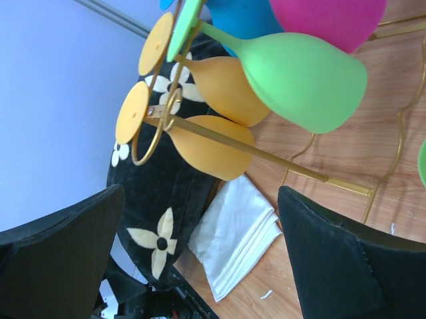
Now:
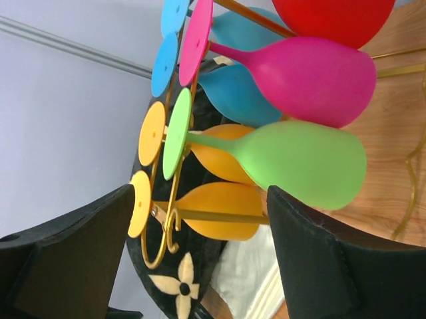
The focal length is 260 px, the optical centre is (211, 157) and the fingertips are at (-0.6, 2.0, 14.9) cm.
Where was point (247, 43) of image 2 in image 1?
out of view
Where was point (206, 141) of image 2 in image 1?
[214, 33]
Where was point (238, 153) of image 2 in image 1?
[245, 53]
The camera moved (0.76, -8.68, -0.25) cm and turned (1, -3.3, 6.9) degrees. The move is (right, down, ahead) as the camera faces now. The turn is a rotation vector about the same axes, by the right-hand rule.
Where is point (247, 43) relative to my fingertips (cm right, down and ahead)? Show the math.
Match in image 1: out of view, so can't triangulate
Depth ≈ 32.1 cm
Right of the camera ≈ 4.5 cm
Down from the camera ≈ -14.3 cm
From the fingertips = (right, down, depth) − fingertips = (4.5, -14.3, 32.1) − (-0.6, 2.0, 14.9) = (5.1, -16.3, 17.2) cm
Between the fingers? no
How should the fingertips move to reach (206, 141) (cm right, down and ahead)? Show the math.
Match in image 1: (214, 33)
Lens distortion: small
With the camera's turn undone = (214, 33) rotated by (-1, 3.3, -6.9) degrees = (214, 38)
Parallax in y = 38 − 141 = -103 px
Pixels from centre = 38 − 157 = -119 px
Depth = (focal length × move down − pixels from centre × move ahead) / parallax = (260 × (-8.68) − (-119) × (-0.25)) / (-103) = (-2256.8 − 29.75) / (-103) = -2286.55 / (-103) = 22.2 cm
Right of the camera = (x − centre x) × depth / focal length = (206 − 211) × 22.2 / 260 = -0.4 cm
Down from the camera = (y − centre y) × depth / focal length = (141 − 157) × 22.2 / 260 = -1.4 cm
From the fingertips = (right, down, depth) − fingertips = (-0.4, -1.4, 22.2) − (-0.6, 2.0, 14.9) = (0.2, -3.4, 7.3) cm
Between the fingers? no
